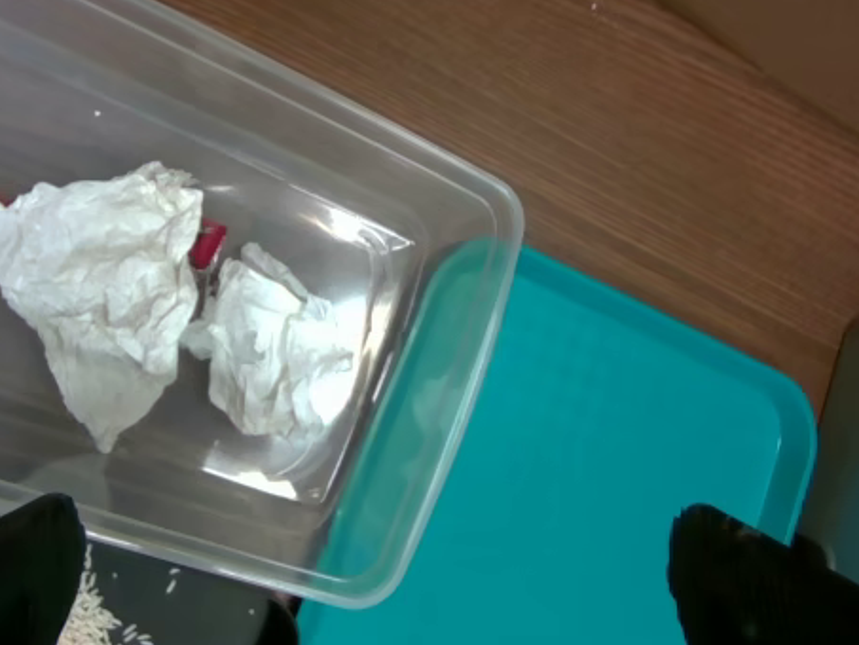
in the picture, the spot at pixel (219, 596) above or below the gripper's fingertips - below
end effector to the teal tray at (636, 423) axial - 0.256 m
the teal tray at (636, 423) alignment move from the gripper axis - right 0.168 m, down 0.171 m
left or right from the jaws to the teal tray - right
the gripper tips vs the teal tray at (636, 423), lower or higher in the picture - lower
